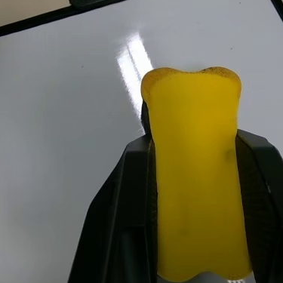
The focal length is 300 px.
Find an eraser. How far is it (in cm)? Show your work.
Position in the image: (195, 185)
Opposite edges: (190, 72), (201, 273)
Apparent size = √((201 − 190)² + (273 − 72)²) = 201 px
Actual size ≈ 6.1 cm
Depth = focal length × actual size / apparent size = 300 × 6.1 / 201 = 9.1 cm
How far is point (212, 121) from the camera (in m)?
0.09
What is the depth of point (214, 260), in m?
0.08
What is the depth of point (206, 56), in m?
0.13
